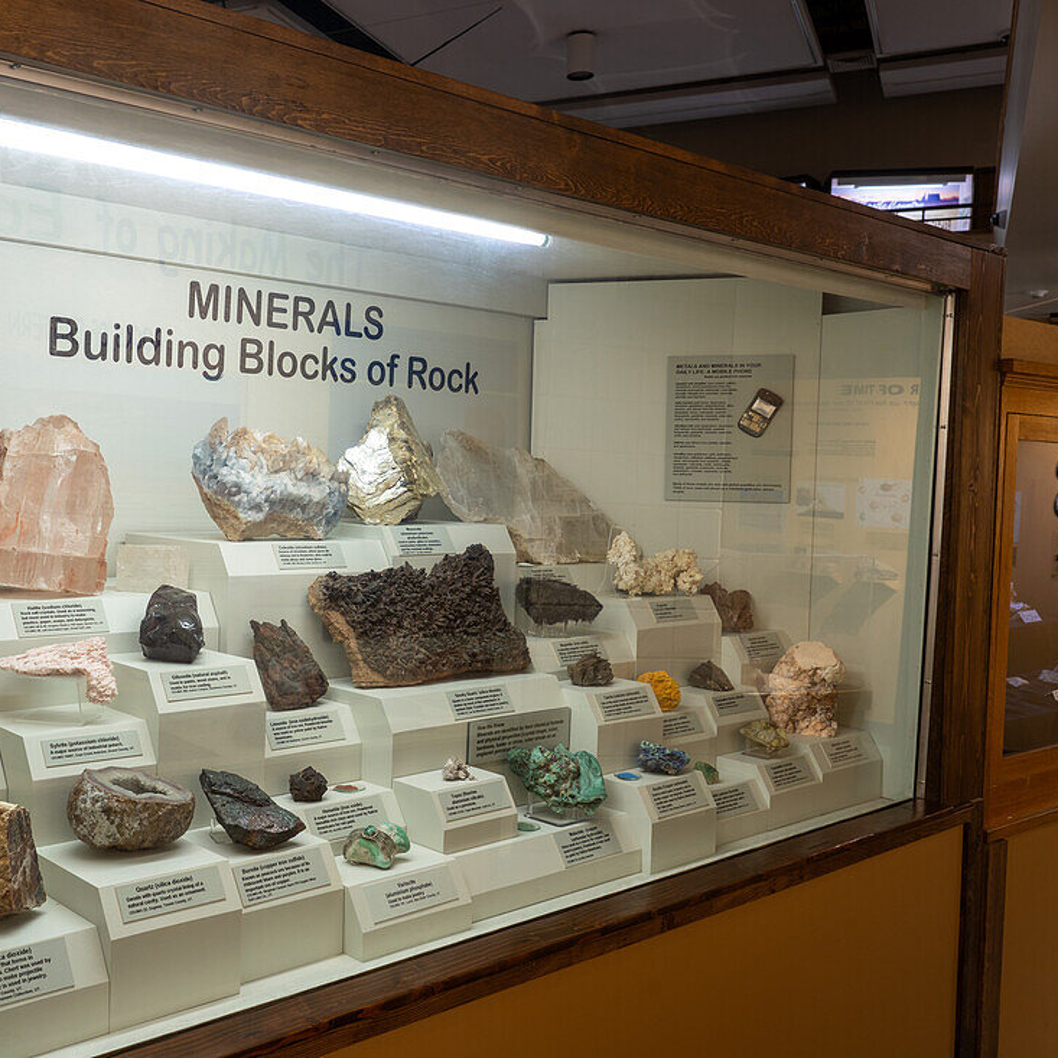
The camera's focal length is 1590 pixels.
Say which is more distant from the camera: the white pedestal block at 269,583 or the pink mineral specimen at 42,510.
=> The white pedestal block.
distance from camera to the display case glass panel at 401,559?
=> 2.83 m.
